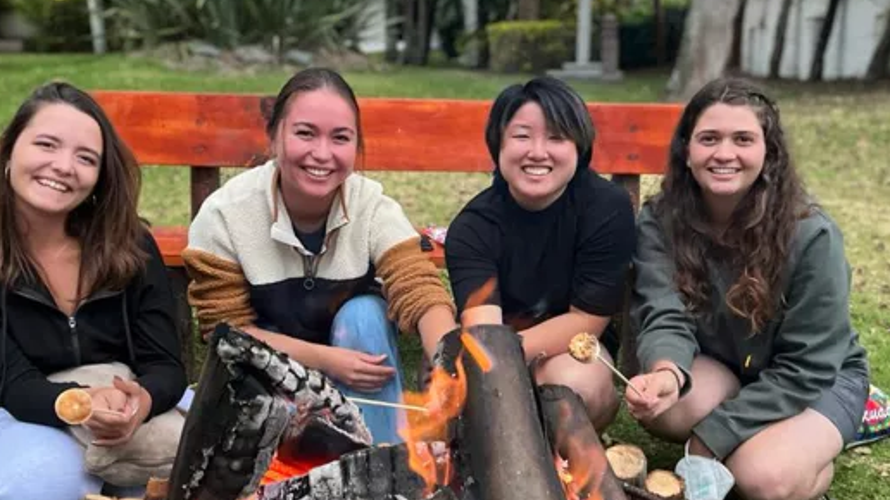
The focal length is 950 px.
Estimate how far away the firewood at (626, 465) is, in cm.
253.7
